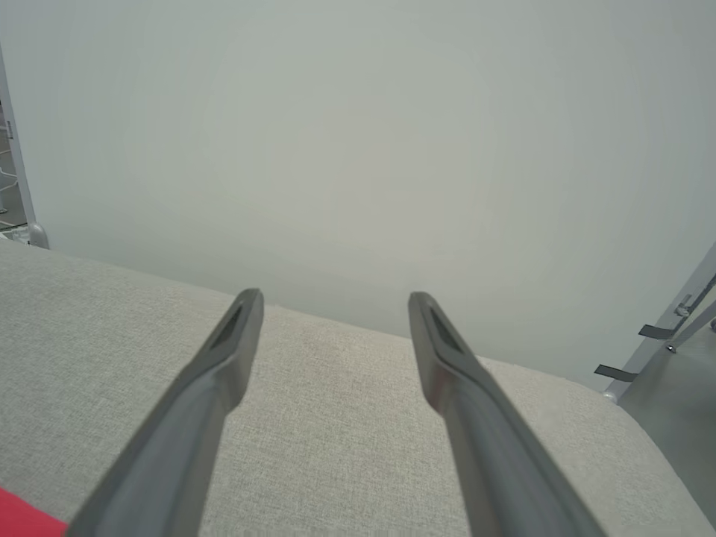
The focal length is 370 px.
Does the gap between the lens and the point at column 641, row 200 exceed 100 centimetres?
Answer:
No
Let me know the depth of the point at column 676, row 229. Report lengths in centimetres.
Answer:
49.0
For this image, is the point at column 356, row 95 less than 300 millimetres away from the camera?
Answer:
No
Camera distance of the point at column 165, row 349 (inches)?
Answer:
12.7
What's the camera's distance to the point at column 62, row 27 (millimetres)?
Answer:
498
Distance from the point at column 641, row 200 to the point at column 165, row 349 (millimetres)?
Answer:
572
